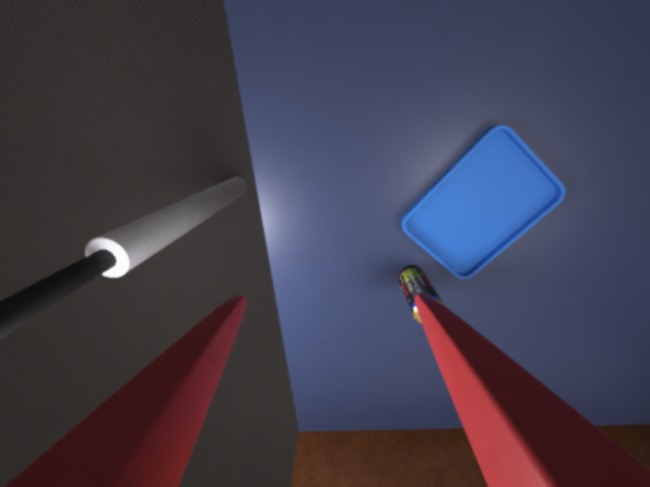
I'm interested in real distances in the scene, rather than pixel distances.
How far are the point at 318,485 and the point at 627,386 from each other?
787mm

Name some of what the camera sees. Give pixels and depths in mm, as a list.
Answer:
- tray (483, 202): 521 mm
- can (415, 284): 504 mm

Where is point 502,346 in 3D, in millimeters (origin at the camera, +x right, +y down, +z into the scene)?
(408, 238, 645)

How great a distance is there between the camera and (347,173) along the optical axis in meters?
0.514

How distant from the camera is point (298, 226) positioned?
0.556 m

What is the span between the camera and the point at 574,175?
501 millimetres

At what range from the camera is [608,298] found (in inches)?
23.19

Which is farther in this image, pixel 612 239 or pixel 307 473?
pixel 307 473

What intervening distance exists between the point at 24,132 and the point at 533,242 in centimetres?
201.1

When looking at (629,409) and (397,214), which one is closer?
(397,214)

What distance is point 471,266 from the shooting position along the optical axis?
571mm

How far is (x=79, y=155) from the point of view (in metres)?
1.323

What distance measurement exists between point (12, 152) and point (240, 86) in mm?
1606

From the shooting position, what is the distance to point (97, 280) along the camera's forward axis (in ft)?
5.174

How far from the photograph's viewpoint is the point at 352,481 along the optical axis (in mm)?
690

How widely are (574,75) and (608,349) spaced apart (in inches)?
23.51

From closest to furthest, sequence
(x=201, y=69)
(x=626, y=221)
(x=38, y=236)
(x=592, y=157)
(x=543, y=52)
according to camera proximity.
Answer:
(x=543, y=52), (x=592, y=157), (x=626, y=221), (x=201, y=69), (x=38, y=236)

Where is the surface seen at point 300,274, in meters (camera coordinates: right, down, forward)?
(-0.053, 0.066, 0.596)
